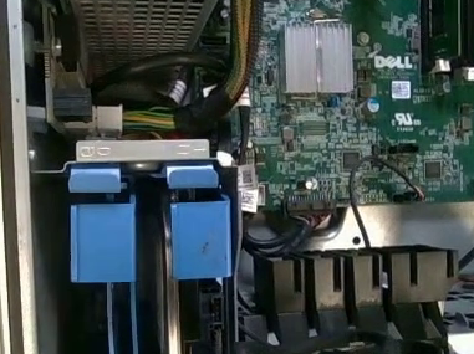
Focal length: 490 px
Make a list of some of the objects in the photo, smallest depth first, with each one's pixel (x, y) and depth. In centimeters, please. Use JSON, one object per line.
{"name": "black cable bundle", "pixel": [139, 68], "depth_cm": 21.8}
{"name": "black cable bundle", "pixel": [244, 111], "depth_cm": 25.4}
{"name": "black cable bundle", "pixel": [284, 245], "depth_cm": 30.3}
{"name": "silver heat sink", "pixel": [316, 57], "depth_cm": 30.4}
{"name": "black cable bundle", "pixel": [375, 160], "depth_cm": 32.1}

